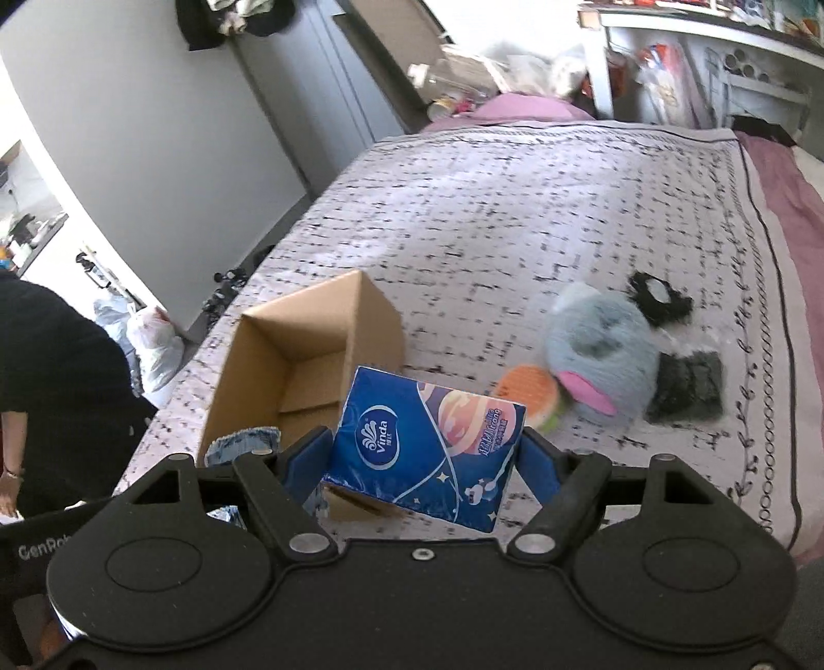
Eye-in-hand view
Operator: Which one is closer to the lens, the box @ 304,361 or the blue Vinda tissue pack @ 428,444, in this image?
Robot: blue Vinda tissue pack
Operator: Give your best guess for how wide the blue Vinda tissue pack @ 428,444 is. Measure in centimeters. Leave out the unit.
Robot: 6.2
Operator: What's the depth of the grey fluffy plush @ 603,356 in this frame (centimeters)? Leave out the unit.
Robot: 24.5
